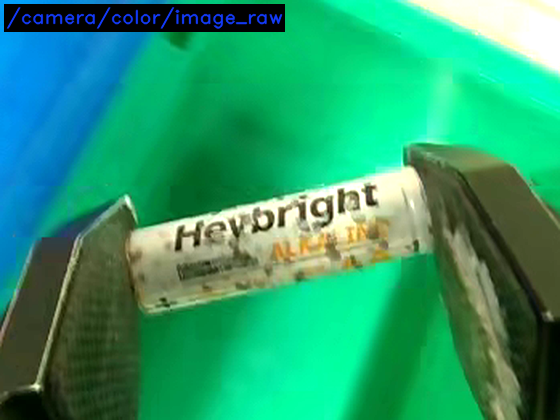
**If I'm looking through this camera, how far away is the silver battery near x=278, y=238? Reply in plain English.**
The depth is 98 mm.

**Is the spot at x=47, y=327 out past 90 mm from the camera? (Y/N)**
N

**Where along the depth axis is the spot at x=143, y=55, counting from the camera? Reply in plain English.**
It's about 134 mm away.

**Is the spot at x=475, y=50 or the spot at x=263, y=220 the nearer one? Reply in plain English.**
The spot at x=263, y=220 sits closer.

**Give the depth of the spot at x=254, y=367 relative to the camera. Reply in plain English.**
It's about 199 mm away.

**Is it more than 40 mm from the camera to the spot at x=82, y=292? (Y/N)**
Y

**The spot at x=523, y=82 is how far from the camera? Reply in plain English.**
I'd say 150 mm.

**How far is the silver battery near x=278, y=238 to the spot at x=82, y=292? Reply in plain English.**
I'd say 33 mm.

